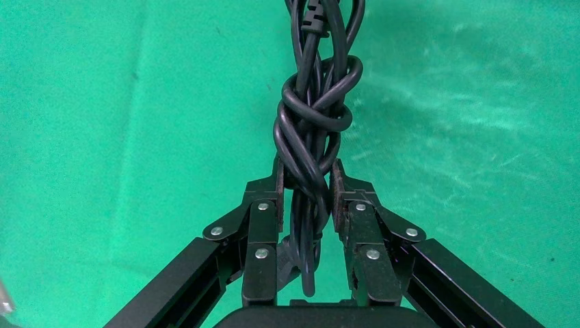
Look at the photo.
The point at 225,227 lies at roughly 11.2 centimetres from the camera.
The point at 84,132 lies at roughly 24.7 centimetres from the camera.
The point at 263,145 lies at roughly 22.5 centimetres from the camera.
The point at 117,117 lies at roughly 23.9 centimetres from the camera.
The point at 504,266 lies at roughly 21.5 centimetres from the camera.
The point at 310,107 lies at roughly 13.6 centimetres from the camera.
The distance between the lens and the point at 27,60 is 24.0 centimetres.
